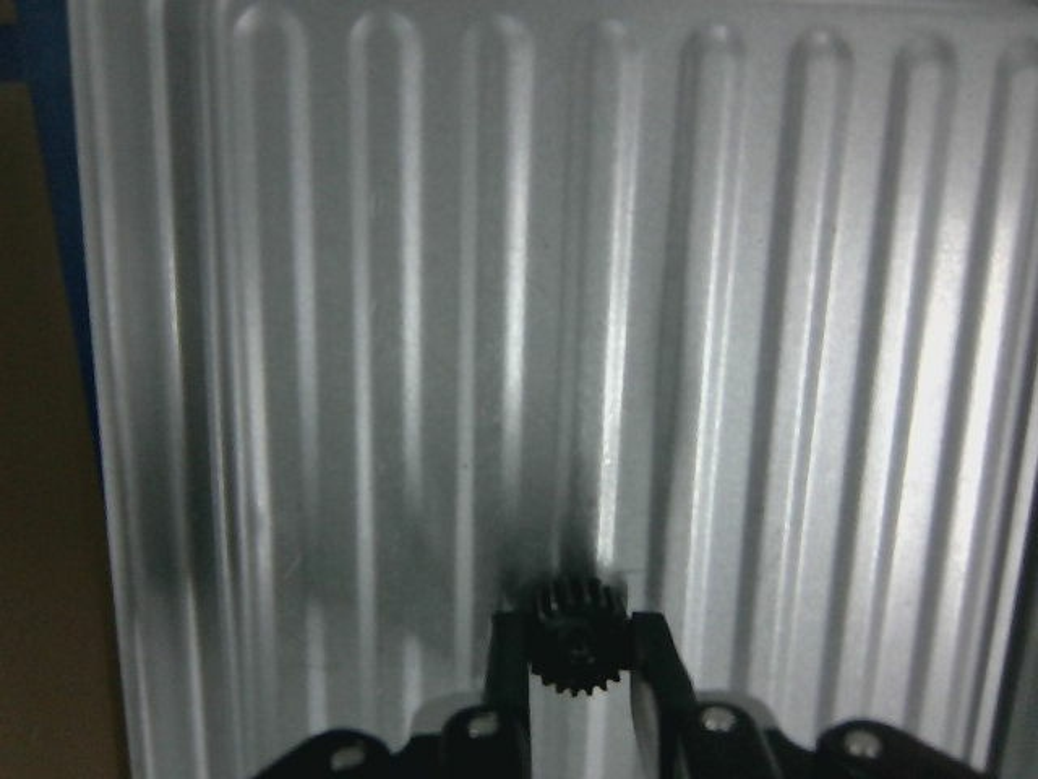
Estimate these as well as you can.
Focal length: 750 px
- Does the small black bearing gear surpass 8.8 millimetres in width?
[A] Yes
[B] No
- A
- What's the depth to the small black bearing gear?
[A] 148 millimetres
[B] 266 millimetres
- A
